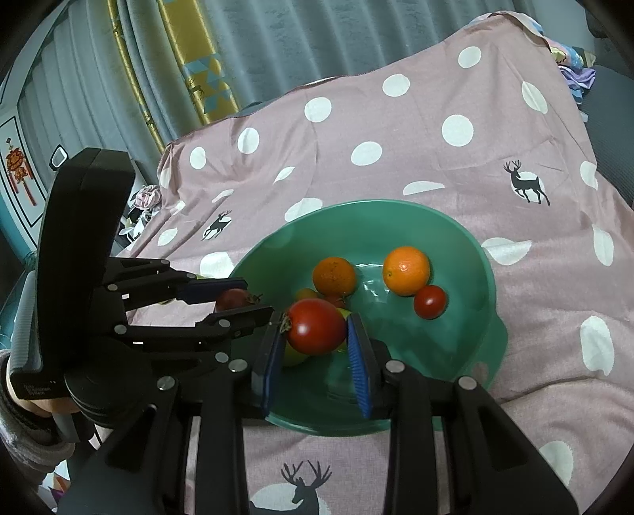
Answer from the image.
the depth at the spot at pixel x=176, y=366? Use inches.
3.6 in
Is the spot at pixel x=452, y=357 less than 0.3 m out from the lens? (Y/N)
Y
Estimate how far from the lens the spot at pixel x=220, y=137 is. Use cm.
58.8 cm
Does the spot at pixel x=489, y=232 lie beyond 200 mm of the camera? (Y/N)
Y
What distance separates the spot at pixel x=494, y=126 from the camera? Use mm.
313 mm
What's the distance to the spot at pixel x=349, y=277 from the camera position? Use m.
0.234 m
